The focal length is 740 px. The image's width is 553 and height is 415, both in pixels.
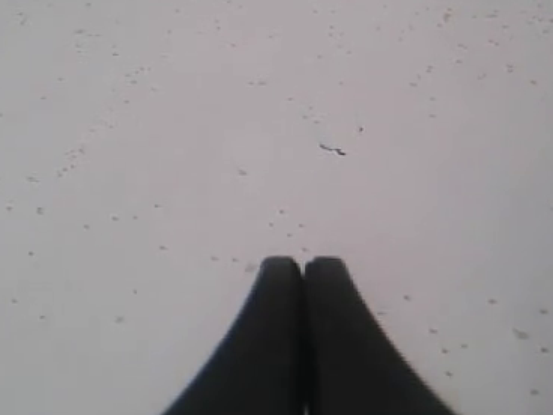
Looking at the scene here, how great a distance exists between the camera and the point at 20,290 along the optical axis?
1.065 ft

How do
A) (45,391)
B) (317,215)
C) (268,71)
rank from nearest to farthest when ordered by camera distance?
(45,391) → (317,215) → (268,71)

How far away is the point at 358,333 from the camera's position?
0.093 metres

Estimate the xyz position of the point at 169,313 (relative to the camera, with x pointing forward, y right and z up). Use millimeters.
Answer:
(298, -42, -41)

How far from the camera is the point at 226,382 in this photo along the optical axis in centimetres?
8.3

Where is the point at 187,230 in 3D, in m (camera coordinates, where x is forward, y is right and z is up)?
(0.323, -0.038, -0.010)

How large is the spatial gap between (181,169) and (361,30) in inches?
4.75

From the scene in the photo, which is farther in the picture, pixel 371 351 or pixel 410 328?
pixel 410 328

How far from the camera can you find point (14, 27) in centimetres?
47.0

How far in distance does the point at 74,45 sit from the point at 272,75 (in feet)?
0.453

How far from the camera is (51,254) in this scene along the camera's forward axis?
13.13 inches

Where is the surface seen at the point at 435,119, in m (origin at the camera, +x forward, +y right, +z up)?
(0.327, 0.071, 0.039)

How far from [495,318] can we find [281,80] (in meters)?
0.165

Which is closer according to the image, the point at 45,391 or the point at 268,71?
the point at 45,391

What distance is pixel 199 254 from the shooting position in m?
0.313

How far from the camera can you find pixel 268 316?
0.097m

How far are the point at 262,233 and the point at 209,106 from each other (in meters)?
0.091

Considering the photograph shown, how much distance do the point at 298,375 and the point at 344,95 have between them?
10.68 inches

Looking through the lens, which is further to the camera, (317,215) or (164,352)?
(317,215)

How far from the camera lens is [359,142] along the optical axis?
1.083ft

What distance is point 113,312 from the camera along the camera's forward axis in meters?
0.306

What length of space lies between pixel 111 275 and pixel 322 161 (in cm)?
10.2

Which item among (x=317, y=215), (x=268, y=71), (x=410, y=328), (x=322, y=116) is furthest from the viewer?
(x=268, y=71)
